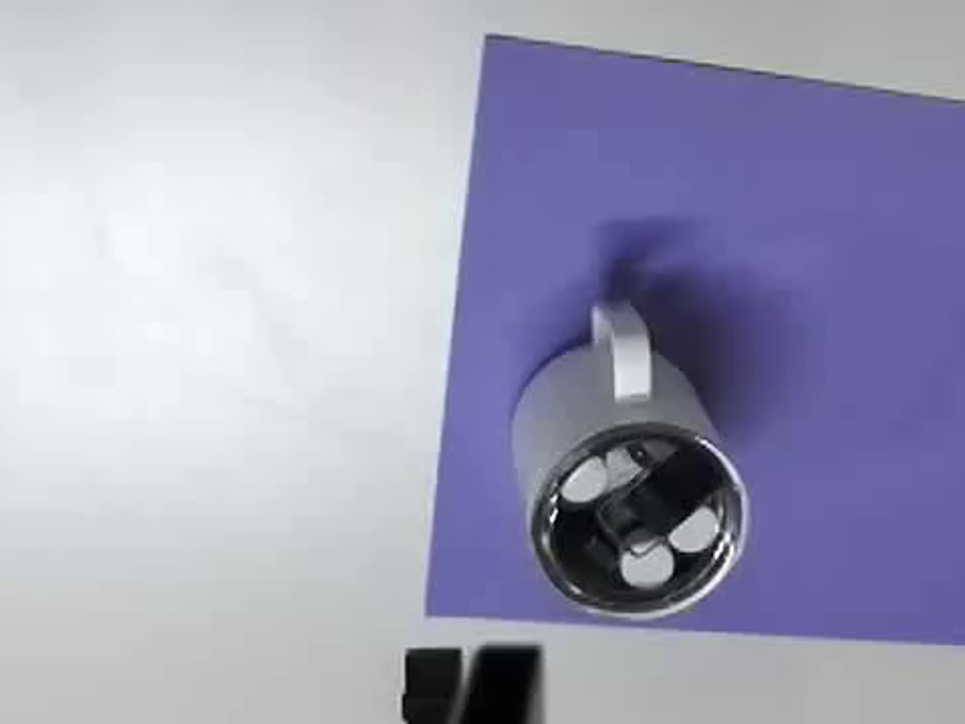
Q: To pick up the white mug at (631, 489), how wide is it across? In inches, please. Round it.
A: About 3 inches.
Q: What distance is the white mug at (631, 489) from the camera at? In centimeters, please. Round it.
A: About 58 centimeters.
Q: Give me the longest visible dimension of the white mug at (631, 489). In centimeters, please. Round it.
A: About 12 centimeters.
